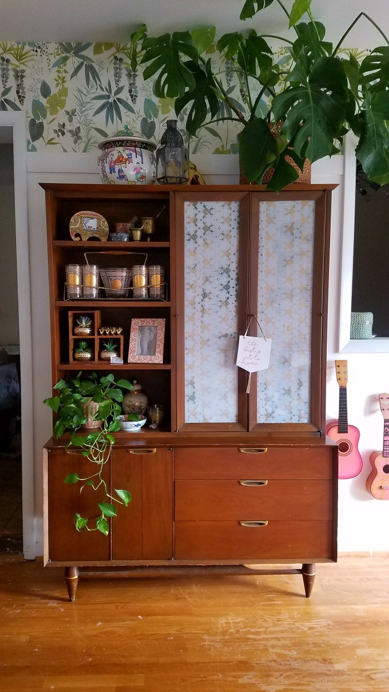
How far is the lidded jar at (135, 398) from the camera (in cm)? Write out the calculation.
Opposite edges: (135, 381), (135, 414)
Actual span ≈ 15.6 cm
Apparent span = 414 - 381 = 33 px
Focal length ≈ 440 px
Distance = focal length × actual span / apparent span = 440 × 15.6 / 33 = 208.0 cm
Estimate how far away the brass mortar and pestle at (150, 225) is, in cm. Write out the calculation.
Opposite edges: (164, 205), (147, 241)
Actual span ≈ 18.0 cm
Apparent span = √((164 - 147)² + (241 - 205)²) = 40 px
Distance = focal length × actual span / apparent span = 440 × 18.0 / 40 = 198.0 cm
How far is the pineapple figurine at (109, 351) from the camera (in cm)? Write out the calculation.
Opposite edges: (109, 339), (109, 360)
Actual span ≈ 9.7 cm
Apparent span = 360 - 339 = 21 px
Distance = focal length × actual span / apparent span = 440 × 9.7 / 21 = 203.2 cm
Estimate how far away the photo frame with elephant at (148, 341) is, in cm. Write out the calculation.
Opposite edges: (146, 318), (146, 364)
Actual span ≈ 20.8 cm
Apparent span = 364 - 318 = 46 px
Distance = focal length × actual span / apparent span = 440 × 20.8 / 46 = 199.0 cm
